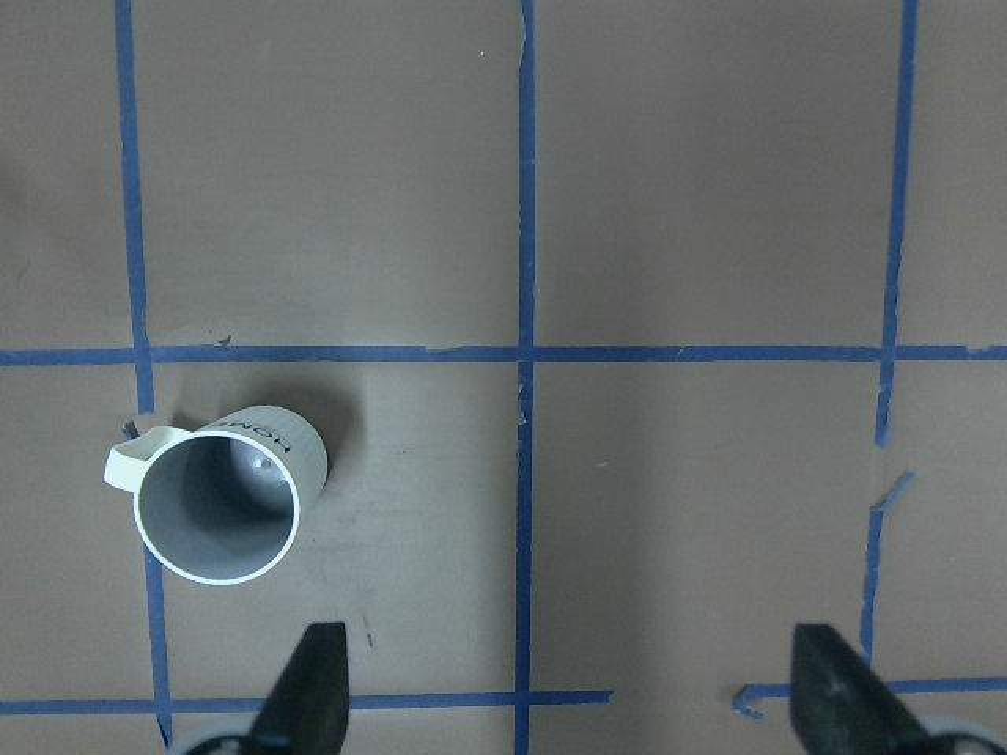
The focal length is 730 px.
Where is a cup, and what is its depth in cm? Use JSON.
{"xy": [222, 491], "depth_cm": 46.5}
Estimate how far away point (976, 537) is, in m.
0.503
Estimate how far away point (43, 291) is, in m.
0.447
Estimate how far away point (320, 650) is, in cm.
13.2
